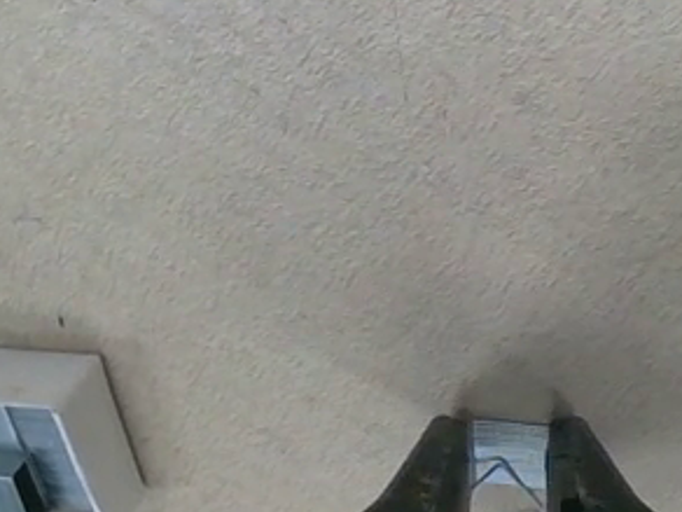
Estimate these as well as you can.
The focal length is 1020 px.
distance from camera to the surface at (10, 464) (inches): 6.5
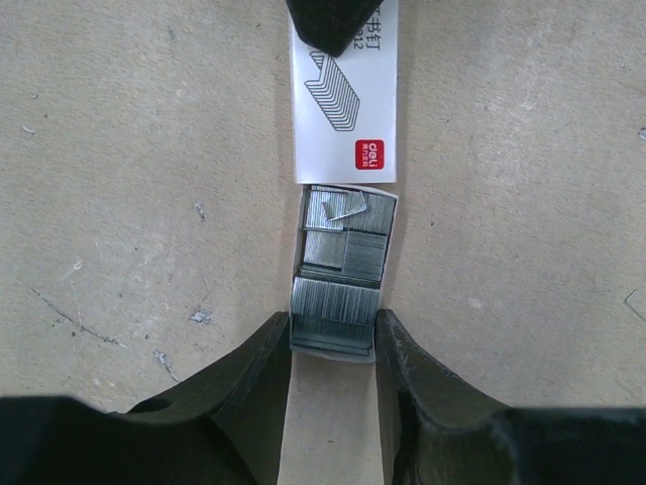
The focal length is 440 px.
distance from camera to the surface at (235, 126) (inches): 5.6
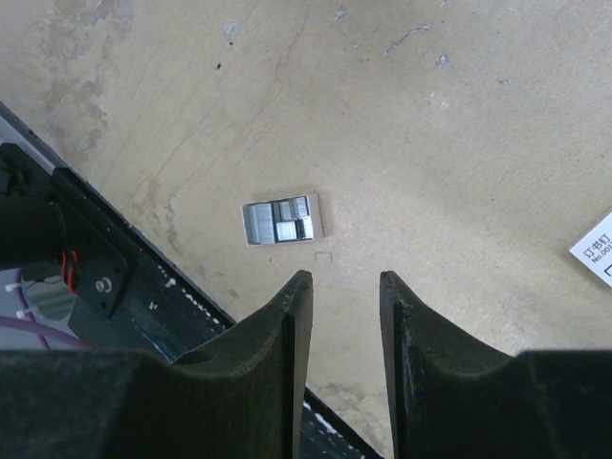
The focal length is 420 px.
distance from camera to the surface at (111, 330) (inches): 15.6
